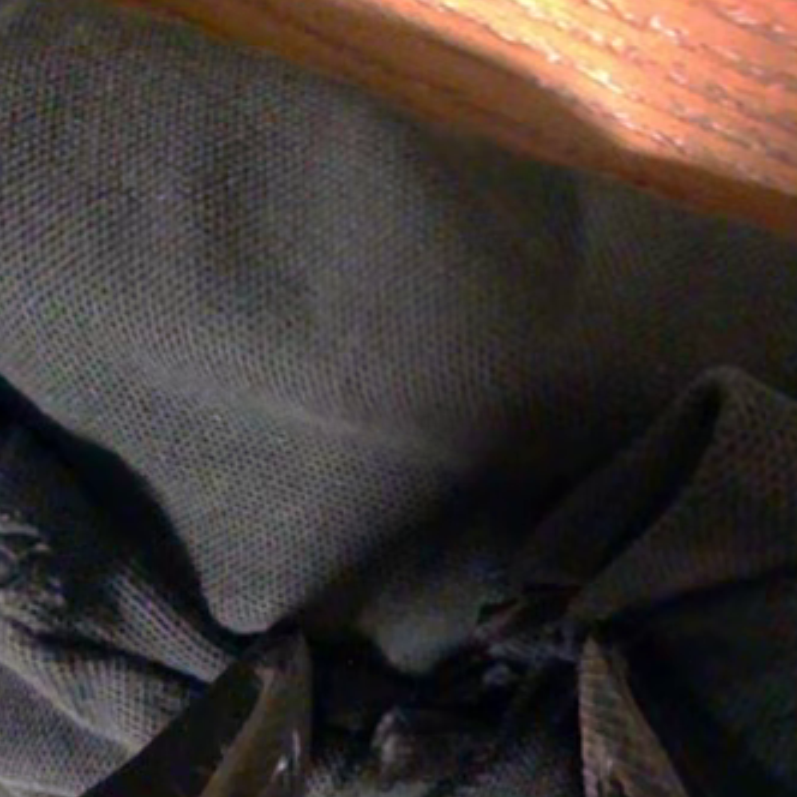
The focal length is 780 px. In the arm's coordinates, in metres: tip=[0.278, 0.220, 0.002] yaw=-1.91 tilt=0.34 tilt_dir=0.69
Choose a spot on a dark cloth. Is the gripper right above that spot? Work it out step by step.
Dark cloth: at (339, 373)
Where the gripper would land: (449, 683)
Gap right in the image ≈ -0.010 m
Gap up in the image ≈ 0.039 m
Image right, in the arm's axes = (cos(yaw), sin(yaw)) = (cos(-1.91), sin(-1.91)) = (-0.333, -0.943)
Image up, in the arm's axes = (-sin(yaw), cos(yaw)) = (0.943, -0.333)
Move = gap right × image right + gap up × image up = -0.010 × (-0.333, -0.943) + 0.039 × (0.943, -0.333) = (0.040, -0.004) m
New position = tip + move = (0.278, 0.220) + (0.040, -0.004) = (0.318, 0.216) m
Distance to move = √(0.040² + (-0.004)²) = 0.040 m
Lined up (within 0.02 m)? 0.040 ≥ 0.02, so no
